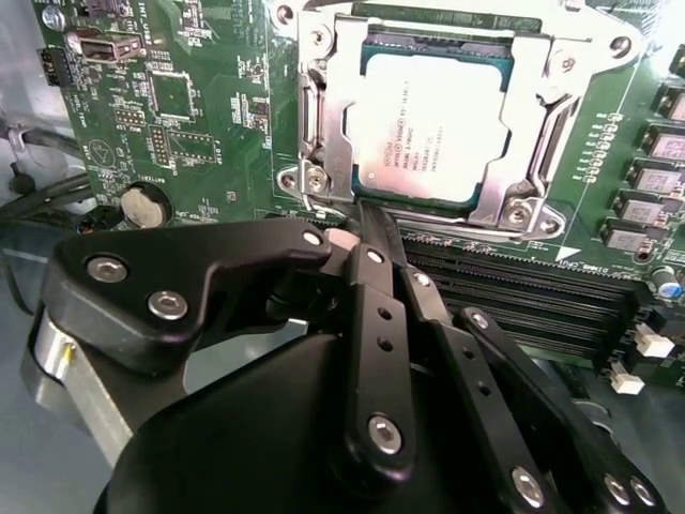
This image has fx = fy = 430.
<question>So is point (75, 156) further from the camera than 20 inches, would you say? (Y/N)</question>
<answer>N</answer>
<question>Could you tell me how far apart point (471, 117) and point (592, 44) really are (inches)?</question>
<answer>1.4 inches</answer>
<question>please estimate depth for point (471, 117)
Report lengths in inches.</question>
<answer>4.9 inches</answer>
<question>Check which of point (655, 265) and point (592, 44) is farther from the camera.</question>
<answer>point (655, 265)</answer>
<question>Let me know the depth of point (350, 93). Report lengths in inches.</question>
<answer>5.2 inches</answer>
